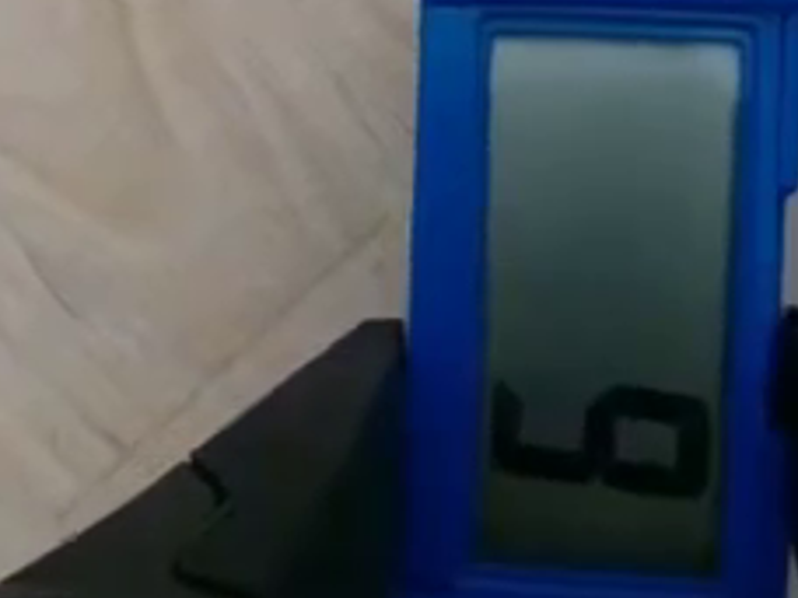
camera depth of the grey display at pixel (x=614, y=110):
0.092 metres
the grey display at pixel (x=614, y=110) width estimate:
0.019 metres
longest extent of the grey display at pixel (x=614, y=110):
0.043 metres
